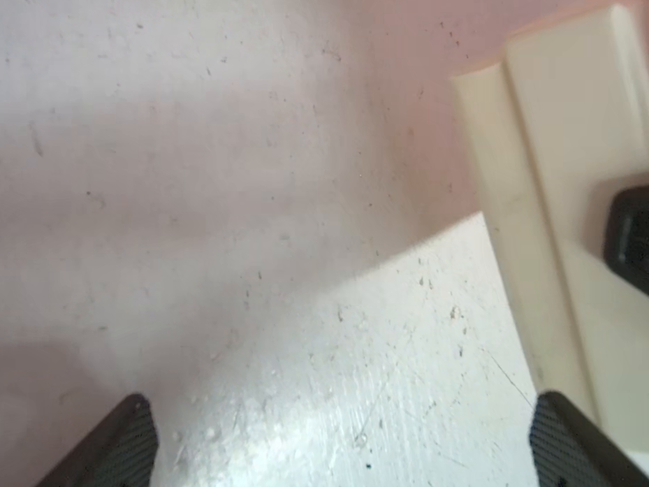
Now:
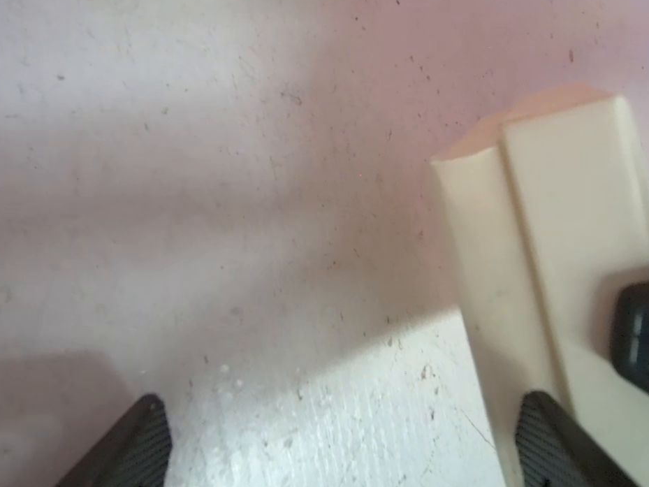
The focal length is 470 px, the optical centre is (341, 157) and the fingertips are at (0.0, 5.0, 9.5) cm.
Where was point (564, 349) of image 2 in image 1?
[564, 250]
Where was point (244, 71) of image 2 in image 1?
[290, 29]
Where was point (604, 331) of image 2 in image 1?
[599, 232]
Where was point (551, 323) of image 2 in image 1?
[552, 226]
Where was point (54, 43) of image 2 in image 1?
out of view
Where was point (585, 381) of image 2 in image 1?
[583, 279]
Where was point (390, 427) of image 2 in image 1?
[420, 355]
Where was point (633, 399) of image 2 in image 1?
[625, 295]
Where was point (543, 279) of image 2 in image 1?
[544, 185]
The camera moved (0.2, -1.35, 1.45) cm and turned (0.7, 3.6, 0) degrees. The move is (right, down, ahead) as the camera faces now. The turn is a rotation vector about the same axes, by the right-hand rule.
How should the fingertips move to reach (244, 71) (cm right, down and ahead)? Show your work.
In image 1: (290, 29)
Lens distortion: small, but non-square pixels can throw off triangulation
Estimated depth ≈ 13.1 cm
Right of the camera ≈ -2.7 cm
Down from the camera ≈ -2.2 cm
From the fingertips = (right, down, depth) − fingertips = (-2.7, -2.2, 13.1) − (0.0, 5.0, 9.5) = (-2.7, -7.2, 3.6) cm
Would the fingertips close on that exact spot? no
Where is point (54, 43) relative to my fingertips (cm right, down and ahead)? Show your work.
In image 1: out of view, so can't triangulate
Estimated depth ≈ 10.0 cm
Right of the camera = (x − centre x) × depth ÷ focal length = (54 − 341) × 10.0 ÷ 470 = -6.1 cm
Down from the camera = (y − centre y) × depth ÷ focal length = (43 − 157) × 10.0 ÷ 470 = -2.4 cm
From the fingertips = (right, down, depth) − fingertips = (-6.1, -2.4, 10.0) − (0.0, 5.0, 9.5) = (-6.1, -7.4, 0.5) cm
Would the fingertips close on that exact spot? no
